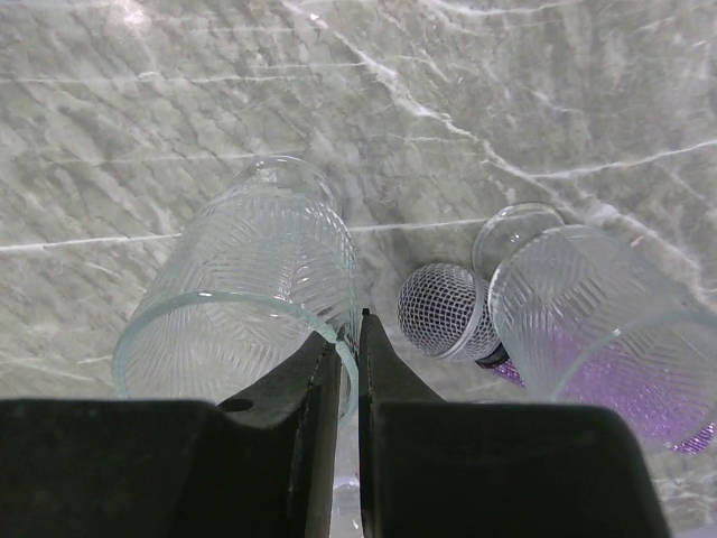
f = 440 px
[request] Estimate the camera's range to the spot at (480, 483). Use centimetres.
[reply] 3.0
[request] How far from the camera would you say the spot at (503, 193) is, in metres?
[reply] 0.230
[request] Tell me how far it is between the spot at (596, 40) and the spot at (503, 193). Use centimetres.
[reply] 7.9
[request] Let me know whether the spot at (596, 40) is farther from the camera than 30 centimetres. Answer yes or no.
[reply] no
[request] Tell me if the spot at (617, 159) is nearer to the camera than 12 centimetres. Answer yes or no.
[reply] no
